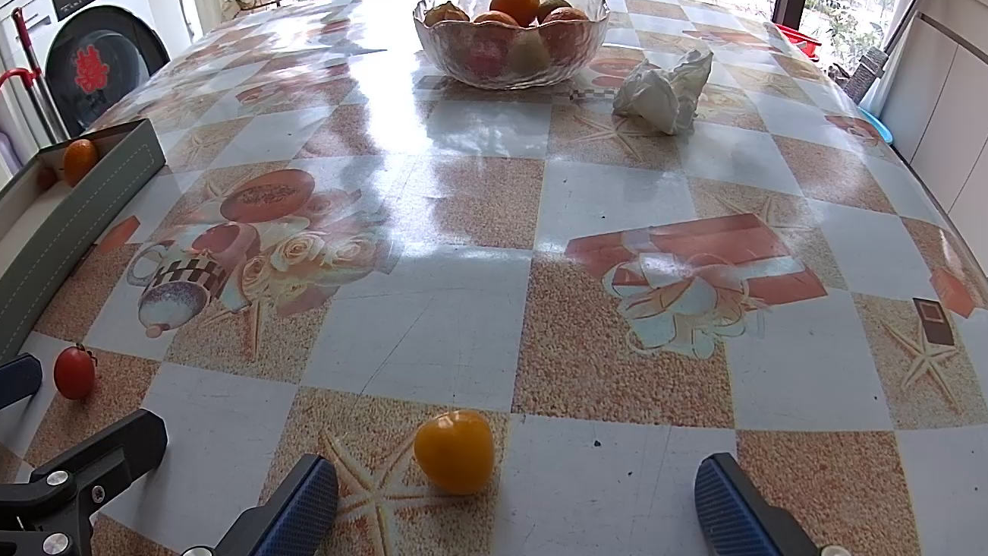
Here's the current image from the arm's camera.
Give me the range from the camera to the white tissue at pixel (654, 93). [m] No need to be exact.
Close to 0.20 m.
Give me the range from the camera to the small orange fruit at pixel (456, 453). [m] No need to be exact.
Close to 0.10 m.
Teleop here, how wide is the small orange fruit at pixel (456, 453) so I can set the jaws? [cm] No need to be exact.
Maybe 2 cm.
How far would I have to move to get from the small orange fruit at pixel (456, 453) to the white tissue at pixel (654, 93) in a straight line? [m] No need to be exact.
Best guess: 0.19 m.
